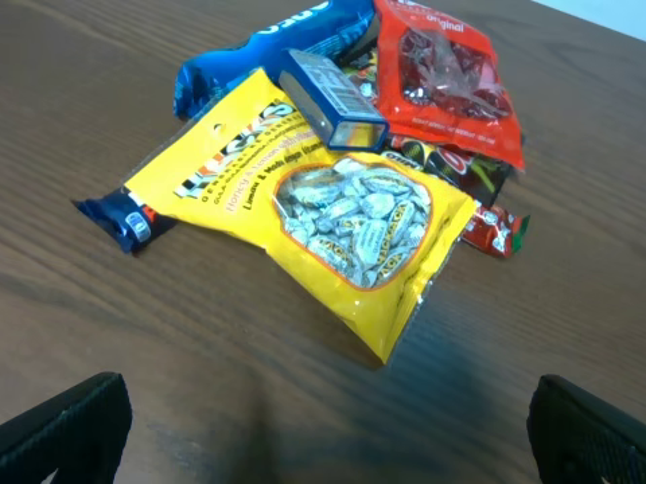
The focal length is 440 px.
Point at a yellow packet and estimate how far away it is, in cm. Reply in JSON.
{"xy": [357, 221], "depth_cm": 22.3}
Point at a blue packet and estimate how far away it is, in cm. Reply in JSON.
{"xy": [325, 28], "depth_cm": 30.3}
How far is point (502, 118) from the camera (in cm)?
28.8
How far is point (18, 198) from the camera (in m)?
0.23
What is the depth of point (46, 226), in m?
0.23
